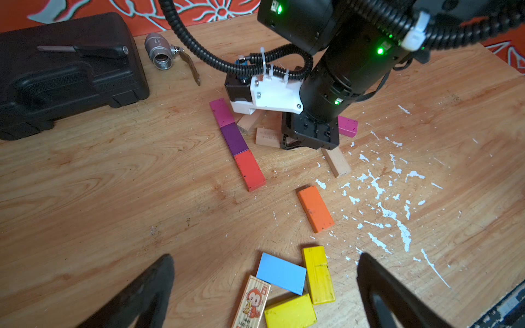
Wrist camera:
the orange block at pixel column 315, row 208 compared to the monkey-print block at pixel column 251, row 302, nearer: The monkey-print block.
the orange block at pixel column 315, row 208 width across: 33 millimeters.
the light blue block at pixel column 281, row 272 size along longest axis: 61 millimeters.
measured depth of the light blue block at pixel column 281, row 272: 235 millimeters.
